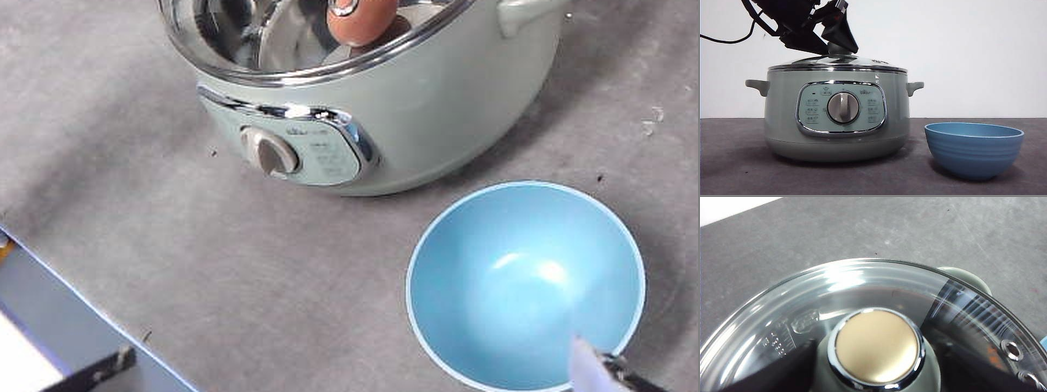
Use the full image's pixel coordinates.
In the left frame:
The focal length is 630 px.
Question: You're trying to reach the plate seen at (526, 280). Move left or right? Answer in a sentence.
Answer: Horizontally, the plate seen at (526, 280) is offset from the gripper to the right.

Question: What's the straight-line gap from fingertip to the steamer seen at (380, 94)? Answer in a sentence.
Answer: From the fingertips, the distance to the steamer seen at (380, 94) comes to 22.6 centimeters.

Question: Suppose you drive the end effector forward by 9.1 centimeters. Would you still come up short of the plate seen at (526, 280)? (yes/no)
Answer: Yes

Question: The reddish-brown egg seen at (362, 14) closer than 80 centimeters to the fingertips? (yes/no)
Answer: Yes

